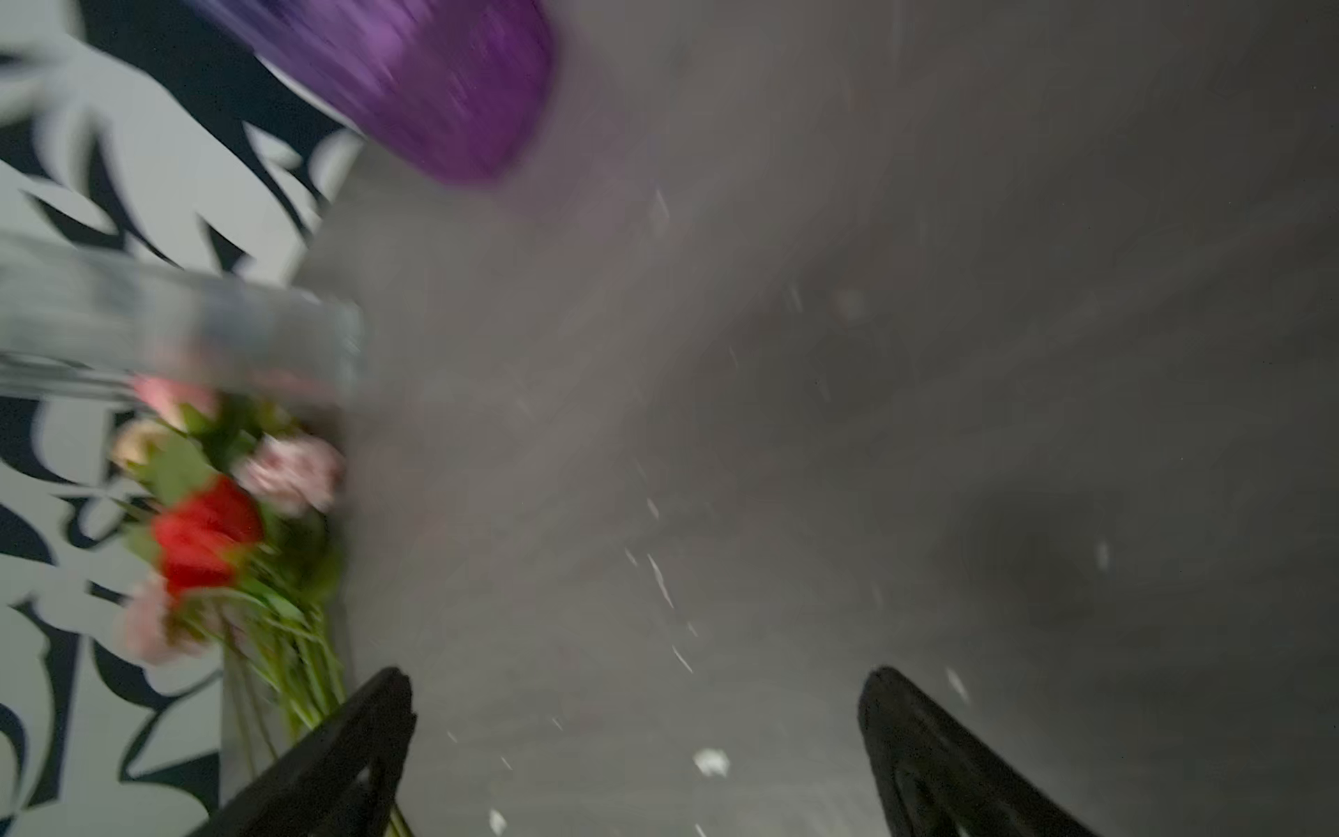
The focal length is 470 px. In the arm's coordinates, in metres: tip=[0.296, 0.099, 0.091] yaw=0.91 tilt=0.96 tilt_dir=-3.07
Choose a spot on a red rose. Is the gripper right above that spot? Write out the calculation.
Red rose: pixel (211, 524)
Spot straight below the gripper: (808, 625)
Error right in the picture ~ -0.393 m
Error up in the picture ~ 0.029 m
Picture right, in the arm's axes = (cos(yaw), sin(yaw)) = (cos(0.91), sin(0.91)) = (0.614, 0.790)
Picture up, in the arm's axes = (-sin(yaw), cos(yaw)) = (-0.790, 0.614)
Move = error right * picture right + error up * picture up = -0.393 * (0.614, 0.790) + 0.029 * (-0.790, 0.614) = (-0.264, -0.293) m
New position = tip + move = (0.296, 0.099) + (-0.264, -0.293) = (0.032, -0.194) m
Distance to move = sqrt((-0.264)**2 + (-0.293)**2) = 0.394 m
Lined up (within 0.02 m)? 0.394 >= 0.02, so no
